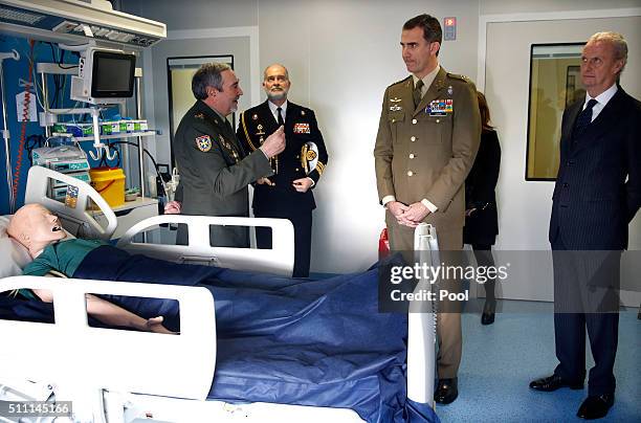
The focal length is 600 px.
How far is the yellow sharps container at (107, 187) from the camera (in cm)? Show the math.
Edge pixels: (112, 167), (112, 208)
True size ≈ 25.5 cm
Size in pixels = 208 − 167 = 41 px
Depth = focal length × true size / size in pixels = 600 × 25.5 / 41 = 373.2 cm
